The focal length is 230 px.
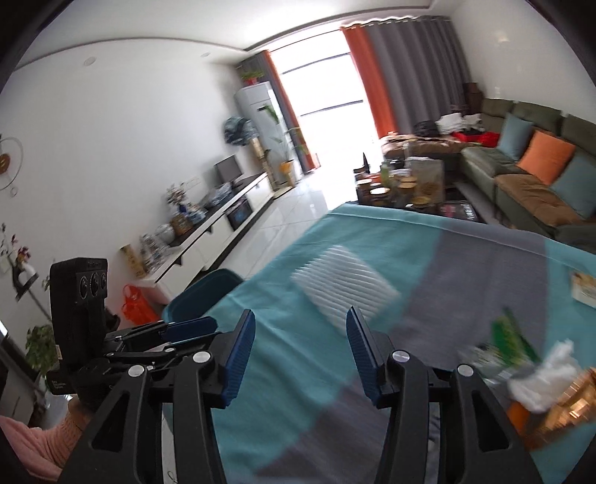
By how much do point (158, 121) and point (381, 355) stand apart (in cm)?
255.3

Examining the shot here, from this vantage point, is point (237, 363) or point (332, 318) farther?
point (332, 318)

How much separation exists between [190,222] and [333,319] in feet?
6.485

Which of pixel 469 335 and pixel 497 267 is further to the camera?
pixel 497 267

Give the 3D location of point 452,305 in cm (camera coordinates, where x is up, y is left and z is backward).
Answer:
(-4.6, -15.0, -18.6)

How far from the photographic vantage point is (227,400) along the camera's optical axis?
62 mm

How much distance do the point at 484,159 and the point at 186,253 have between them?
2.435m

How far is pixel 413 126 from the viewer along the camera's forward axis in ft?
8.607

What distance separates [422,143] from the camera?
1675 millimetres

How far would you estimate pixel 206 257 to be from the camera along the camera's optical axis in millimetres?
1837

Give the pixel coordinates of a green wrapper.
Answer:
(512, 341)

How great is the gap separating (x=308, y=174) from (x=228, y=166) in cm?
142.5

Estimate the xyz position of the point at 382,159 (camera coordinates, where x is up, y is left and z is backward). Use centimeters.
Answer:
(96.0, -79.9, -198.1)

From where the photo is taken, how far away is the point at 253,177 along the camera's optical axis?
108.20 inches

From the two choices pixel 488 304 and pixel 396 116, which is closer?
pixel 488 304

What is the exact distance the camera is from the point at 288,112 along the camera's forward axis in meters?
2.981

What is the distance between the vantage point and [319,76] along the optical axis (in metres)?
2.693

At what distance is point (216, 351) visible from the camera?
3.20 inches
